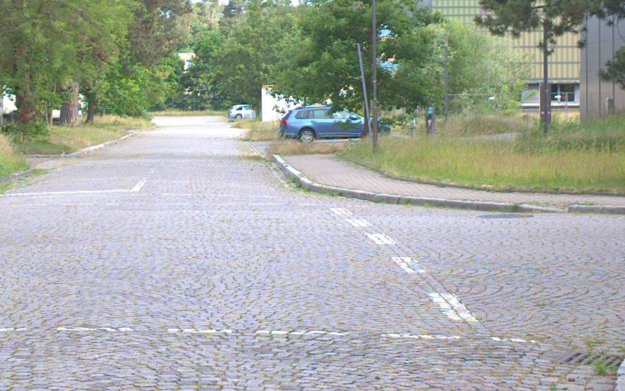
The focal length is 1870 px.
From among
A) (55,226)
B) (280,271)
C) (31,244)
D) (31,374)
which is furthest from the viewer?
(55,226)

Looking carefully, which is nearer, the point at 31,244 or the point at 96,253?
the point at 96,253

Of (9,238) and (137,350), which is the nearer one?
(137,350)

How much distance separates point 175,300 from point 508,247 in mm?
5888

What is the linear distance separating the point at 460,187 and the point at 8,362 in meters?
22.0

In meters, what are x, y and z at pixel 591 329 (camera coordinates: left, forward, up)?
(-1.95, 13.18, -0.92)

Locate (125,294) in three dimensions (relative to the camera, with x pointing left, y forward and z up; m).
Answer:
(1.43, 14.27, -0.75)

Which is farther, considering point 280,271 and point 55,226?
point 55,226

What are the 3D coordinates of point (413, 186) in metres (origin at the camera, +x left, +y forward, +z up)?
(-1.76, 32.91, 0.16)

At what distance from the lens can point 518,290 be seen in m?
15.1

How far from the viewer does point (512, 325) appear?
13146 millimetres

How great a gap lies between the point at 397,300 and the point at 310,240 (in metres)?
5.76

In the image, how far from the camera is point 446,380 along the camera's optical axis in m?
10.6

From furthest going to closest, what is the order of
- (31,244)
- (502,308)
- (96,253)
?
(31,244) > (96,253) > (502,308)

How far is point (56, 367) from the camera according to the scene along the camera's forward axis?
1069 centimetres

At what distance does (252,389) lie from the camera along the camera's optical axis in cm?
1003

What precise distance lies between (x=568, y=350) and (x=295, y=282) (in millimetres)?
3760

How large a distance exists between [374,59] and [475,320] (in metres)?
40.1

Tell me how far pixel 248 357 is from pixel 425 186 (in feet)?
71.5

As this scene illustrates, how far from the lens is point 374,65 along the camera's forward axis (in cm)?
5300

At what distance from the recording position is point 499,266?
17006 millimetres

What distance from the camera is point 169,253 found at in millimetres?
18101

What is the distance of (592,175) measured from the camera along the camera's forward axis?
30468 millimetres
